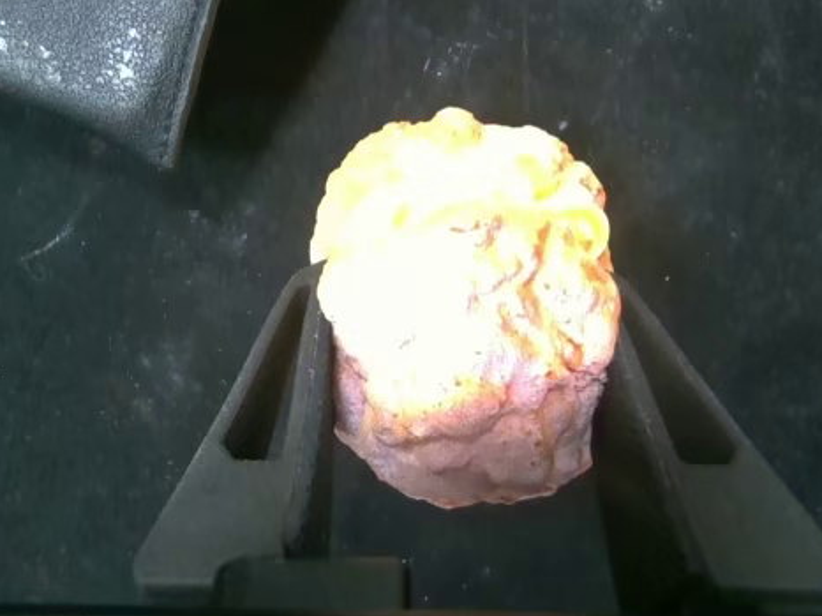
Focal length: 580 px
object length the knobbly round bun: 76 millimeters.
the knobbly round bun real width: 49 millimeters.
